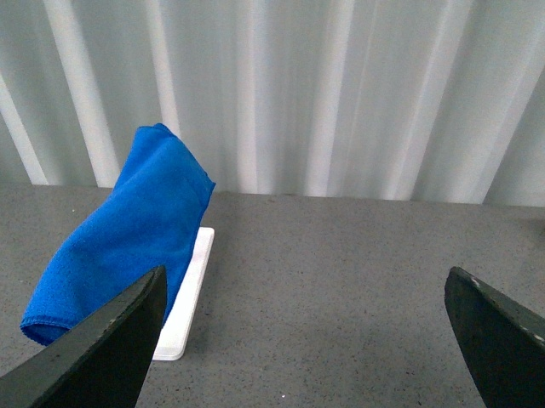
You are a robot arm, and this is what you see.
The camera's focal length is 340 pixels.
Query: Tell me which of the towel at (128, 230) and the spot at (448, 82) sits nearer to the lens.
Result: The towel at (128, 230) is closest.
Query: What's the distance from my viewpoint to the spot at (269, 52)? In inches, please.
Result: About 21.7 inches from the camera.
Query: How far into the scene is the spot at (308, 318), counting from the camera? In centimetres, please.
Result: The spot at (308, 318) sits about 42.3 centimetres away.
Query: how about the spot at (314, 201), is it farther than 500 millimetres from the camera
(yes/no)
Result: yes
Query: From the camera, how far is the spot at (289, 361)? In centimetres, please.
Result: The camera is 37.1 centimetres from the spot at (289, 361).
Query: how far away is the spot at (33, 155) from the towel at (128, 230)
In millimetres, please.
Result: Best guess: 485 millimetres.
